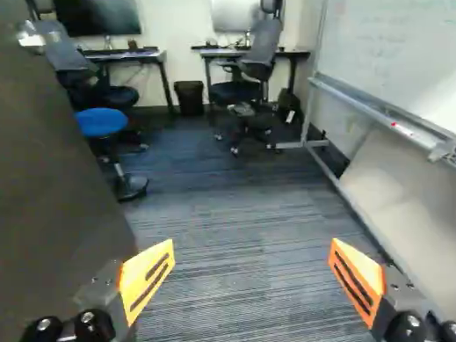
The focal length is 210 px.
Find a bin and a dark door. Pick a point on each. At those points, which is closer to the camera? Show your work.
Bin: pixel (191, 97), depth ≈ 271.3 cm
Dark door: pixel (33, 199), depth ≈ 44.2 cm
Comparison: 44.2 < 271.3
Closer: dark door
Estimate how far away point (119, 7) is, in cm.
207.5
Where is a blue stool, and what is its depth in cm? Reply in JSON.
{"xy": [103, 123], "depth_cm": 117.1}
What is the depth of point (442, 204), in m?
0.912
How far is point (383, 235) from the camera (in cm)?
121.9
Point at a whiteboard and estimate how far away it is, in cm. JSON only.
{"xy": [433, 57], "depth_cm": 75.1}
